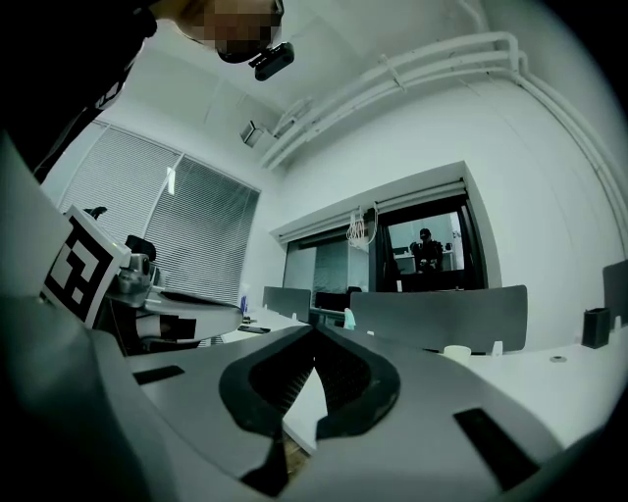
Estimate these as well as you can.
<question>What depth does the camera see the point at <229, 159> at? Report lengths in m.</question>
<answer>The depth of the point at <229, 159> is 1.69 m.</answer>
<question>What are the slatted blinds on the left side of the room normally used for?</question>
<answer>Blocking or controlling light</answer>
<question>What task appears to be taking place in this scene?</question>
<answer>Operating a gripper at a desk</answer>
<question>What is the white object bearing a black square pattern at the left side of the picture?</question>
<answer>It is a printed fiducial marker.</answer>
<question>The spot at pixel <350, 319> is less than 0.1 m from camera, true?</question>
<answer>Nope.</answer>
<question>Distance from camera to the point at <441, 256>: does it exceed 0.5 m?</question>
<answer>Yep.</answer>
